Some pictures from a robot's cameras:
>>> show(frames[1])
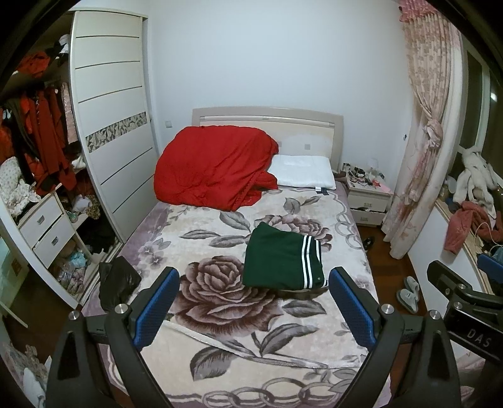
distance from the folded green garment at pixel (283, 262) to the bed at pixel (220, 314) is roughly 35 centimeters
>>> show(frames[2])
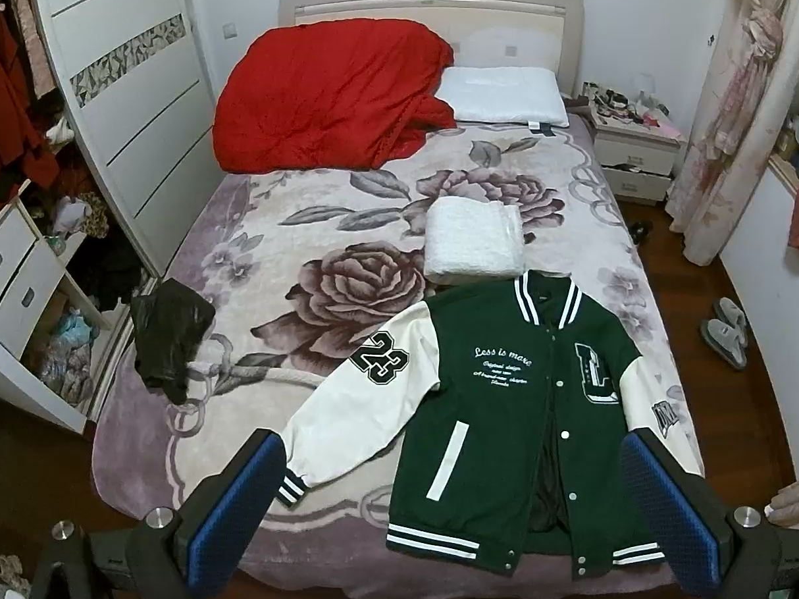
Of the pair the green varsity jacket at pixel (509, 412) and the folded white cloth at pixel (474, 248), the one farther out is the folded white cloth.
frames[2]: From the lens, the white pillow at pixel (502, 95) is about 153 centimeters away.
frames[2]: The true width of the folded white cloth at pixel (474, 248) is 24 centimeters.
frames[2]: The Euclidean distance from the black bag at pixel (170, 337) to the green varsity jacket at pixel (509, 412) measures 80 centimeters.
